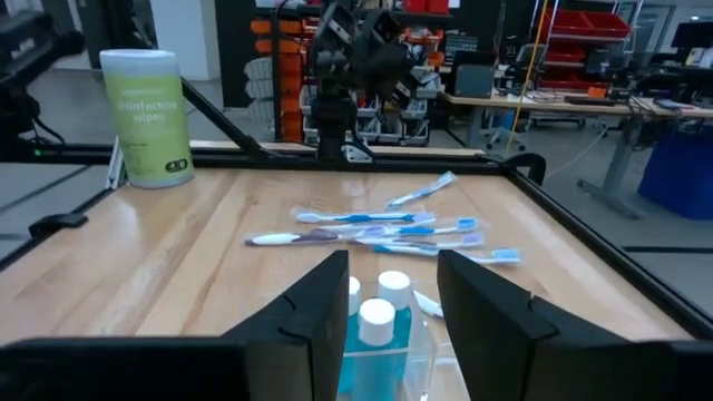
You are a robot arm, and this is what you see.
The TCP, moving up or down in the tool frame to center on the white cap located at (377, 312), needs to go 9cm down.
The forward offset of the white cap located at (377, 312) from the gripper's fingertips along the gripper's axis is 10cm.
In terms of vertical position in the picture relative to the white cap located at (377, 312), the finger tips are further up.
